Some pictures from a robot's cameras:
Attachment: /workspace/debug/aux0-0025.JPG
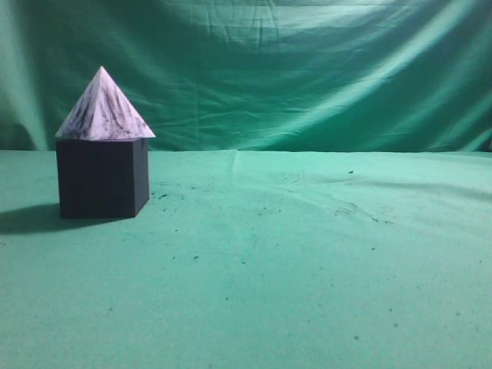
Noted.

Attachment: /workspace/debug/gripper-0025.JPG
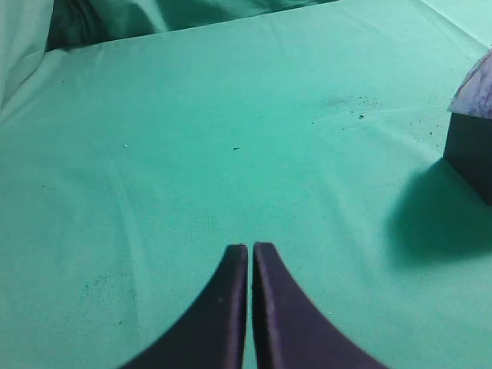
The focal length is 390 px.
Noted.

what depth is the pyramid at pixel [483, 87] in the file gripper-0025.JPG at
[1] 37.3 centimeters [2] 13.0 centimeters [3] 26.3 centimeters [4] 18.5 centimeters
3
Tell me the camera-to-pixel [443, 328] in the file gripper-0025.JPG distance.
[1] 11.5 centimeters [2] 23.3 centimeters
2
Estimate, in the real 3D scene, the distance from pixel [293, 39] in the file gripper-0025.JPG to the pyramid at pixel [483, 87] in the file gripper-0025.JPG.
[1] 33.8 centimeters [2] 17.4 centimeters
1
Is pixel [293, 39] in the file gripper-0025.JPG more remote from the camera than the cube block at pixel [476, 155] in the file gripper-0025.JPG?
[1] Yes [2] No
1
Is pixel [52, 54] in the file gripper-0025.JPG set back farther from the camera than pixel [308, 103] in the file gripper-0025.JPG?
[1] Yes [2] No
1
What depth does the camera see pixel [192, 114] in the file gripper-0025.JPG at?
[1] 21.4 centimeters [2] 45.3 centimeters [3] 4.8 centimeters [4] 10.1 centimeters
2
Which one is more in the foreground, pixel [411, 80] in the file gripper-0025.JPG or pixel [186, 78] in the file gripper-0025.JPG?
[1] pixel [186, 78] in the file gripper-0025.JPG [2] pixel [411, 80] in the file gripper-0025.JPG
2
